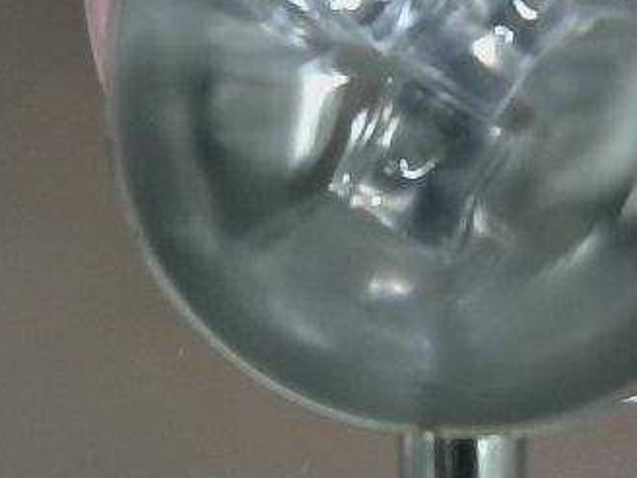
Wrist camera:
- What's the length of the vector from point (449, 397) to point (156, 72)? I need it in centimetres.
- roughly 6.0cm
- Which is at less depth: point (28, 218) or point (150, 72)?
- point (150, 72)
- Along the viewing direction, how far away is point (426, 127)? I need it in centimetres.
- roughly 12.9cm
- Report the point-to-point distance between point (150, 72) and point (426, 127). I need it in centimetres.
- roughly 3.9cm
